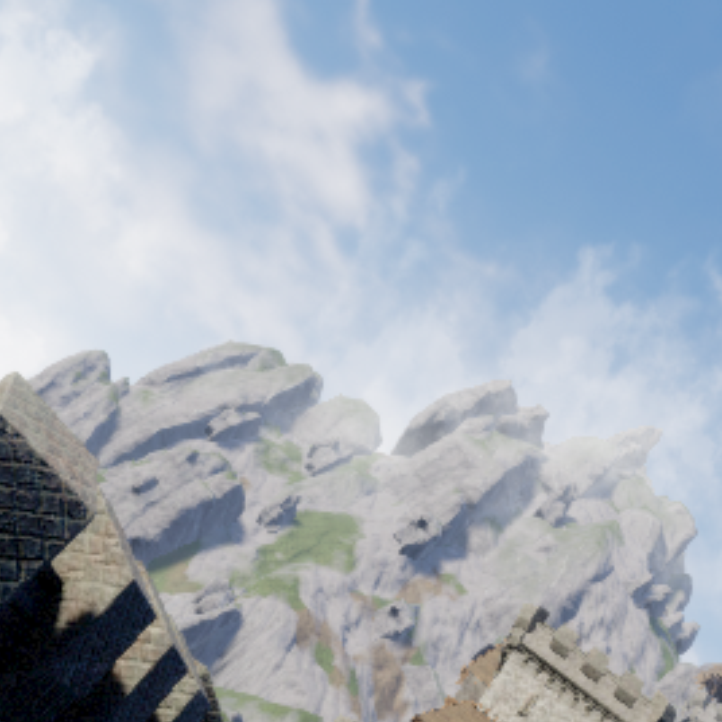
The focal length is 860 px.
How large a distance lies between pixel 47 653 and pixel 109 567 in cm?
101

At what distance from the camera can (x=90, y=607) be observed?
9882 millimetres

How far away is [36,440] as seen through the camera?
8.31 m

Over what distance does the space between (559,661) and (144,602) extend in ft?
184

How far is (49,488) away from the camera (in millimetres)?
8224

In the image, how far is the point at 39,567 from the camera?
819 centimetres

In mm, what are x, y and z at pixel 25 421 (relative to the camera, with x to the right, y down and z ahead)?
(-3104, 505, 8383)

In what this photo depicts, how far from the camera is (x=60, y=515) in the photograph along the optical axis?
8.28 meters

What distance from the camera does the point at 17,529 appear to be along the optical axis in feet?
26.5

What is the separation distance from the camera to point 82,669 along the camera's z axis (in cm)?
1021

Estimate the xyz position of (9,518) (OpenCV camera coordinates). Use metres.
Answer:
(-3.07, 1.33, 8.04)

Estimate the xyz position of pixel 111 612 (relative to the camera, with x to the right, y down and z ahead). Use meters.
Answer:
(-2.69, 2.67, 10.02)

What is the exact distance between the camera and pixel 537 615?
6272 centimetres

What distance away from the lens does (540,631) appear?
6249 centimetres

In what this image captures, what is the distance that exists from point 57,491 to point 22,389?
51.4 inches
